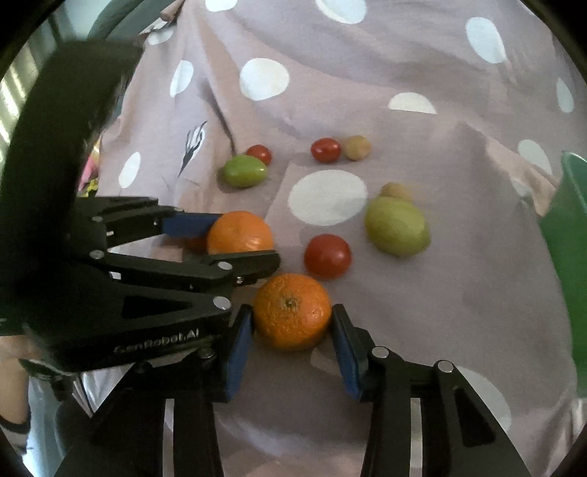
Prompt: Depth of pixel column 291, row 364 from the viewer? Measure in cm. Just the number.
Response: 11.1

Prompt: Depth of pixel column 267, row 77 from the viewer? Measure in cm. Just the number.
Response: 22.3

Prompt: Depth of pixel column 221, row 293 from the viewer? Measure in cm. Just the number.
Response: 9.3

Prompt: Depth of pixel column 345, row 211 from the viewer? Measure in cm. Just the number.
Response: 17.3

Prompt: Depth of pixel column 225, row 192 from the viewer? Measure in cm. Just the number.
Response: 21.7

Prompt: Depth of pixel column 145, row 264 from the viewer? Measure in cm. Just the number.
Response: 7.7

